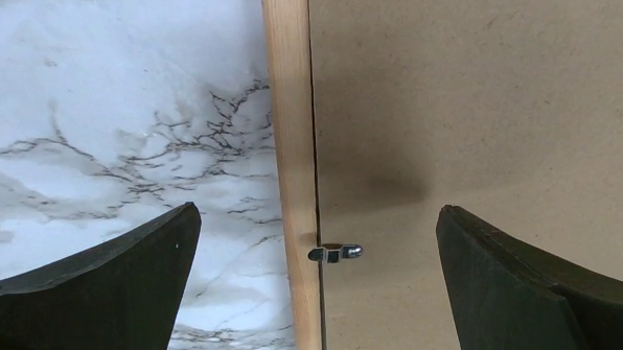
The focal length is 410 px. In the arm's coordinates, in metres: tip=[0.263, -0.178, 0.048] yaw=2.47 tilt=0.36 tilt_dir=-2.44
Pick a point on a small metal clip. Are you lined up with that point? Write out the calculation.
Small metal clip: at (330, 253)
Spot straight below the gripper: (318, 198)
Error right in the image ≈ 0.004 m
Error up in the image ≈ -0.026 m
Image right, in the arm's axes = (cos(yaw), sin(yaw)) = (cos(2.47), sin(2.47)) = (-0.783, 0.622)
Image up, in the arm's axes = (-sin(yaw), cos(yaw)) = (-0.622, -0.783)
Move = error right × image right + error up × image up = 0.004 × (-0.783, 0.622) + (-0.026) × (-0.622, -0.783) = (0.013, 0.023) m
Goal = tip + move = (0.263, -0.178) + (0.013, 0.023) = (0.276, -0.155) m
Length of the move = √(0.013² + 0.023²) = 0.026 m
Lined up (within 0.02 m)? 0.026 ≥ 0.02, so no
